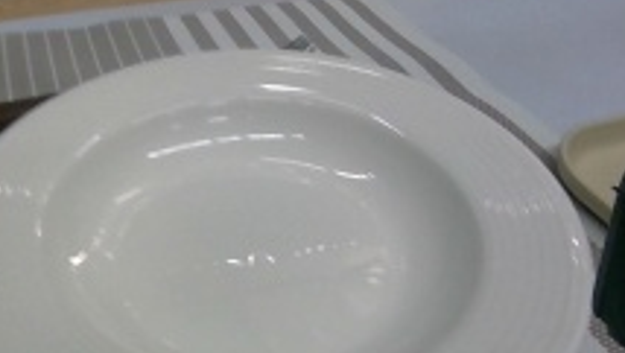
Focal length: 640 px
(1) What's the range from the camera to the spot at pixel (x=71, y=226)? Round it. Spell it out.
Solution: Twenty-three centimetres.
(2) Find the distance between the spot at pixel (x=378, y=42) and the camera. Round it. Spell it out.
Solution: Forty centimetres.
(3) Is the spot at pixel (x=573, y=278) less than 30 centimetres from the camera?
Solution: Yes.
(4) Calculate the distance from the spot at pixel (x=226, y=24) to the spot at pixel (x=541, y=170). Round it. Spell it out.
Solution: Twenty-three centimetres.
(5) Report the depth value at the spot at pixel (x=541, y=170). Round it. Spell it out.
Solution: Twenty-four centimetres.
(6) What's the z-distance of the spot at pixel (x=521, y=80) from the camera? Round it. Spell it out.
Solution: Thirty-seven centimetres.
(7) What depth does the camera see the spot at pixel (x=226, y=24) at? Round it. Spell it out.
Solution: Forty centimetres.
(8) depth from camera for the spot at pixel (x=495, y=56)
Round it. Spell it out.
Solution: Thirty-nine centimetres.
